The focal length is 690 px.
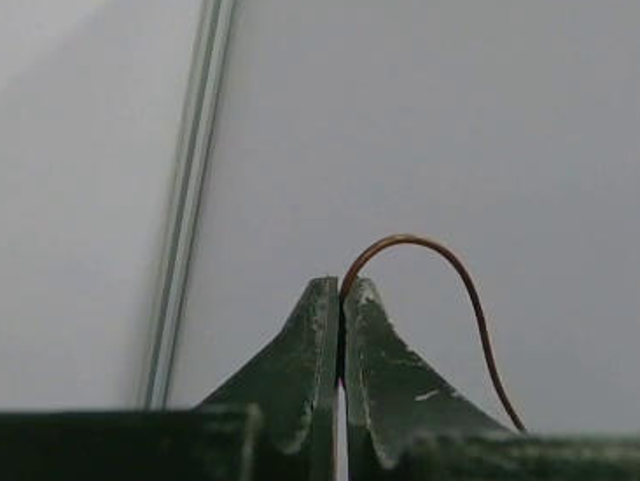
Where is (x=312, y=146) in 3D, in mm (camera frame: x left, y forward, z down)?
(9, 788, -110)

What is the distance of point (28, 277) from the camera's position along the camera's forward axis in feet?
2.12

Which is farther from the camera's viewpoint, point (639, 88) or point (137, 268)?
point (137, 268)

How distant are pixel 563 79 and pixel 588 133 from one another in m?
0.06

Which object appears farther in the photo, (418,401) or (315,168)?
(315,168)

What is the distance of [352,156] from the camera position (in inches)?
30.36

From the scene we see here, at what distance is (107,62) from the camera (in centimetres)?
67.4

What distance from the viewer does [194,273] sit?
0.86 m

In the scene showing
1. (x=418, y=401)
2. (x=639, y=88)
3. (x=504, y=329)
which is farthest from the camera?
(x=504, y=329)

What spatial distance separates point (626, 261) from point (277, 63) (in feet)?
1.45

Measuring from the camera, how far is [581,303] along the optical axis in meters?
0.69

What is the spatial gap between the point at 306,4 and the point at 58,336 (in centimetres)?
45.4

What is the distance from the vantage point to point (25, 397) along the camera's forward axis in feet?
2.23

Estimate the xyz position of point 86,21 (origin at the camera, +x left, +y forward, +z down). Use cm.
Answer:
(21.9, 63.5, -20.5)

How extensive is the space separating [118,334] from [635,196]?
58.2 cm

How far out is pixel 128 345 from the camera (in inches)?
32.49

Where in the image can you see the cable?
(473, 289)

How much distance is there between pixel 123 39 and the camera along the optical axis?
0.69 meters
